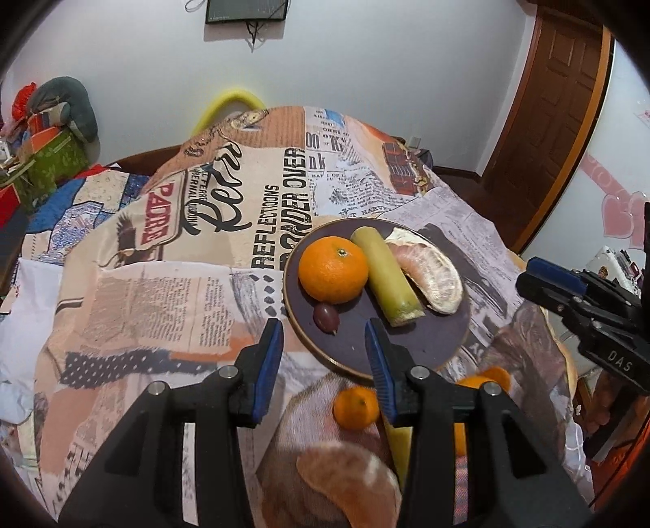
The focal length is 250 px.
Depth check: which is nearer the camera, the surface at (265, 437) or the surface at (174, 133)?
The surface at (265, 437) is nearer.
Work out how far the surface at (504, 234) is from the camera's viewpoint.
Roughly 155.5 cm from the viewpoint.
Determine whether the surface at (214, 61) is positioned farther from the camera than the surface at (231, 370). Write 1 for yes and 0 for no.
1
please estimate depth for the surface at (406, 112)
Approximately 142.6 cm.
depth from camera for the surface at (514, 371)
Around 19.5 cm.
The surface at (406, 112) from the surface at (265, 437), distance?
About 182.4 cm apart.
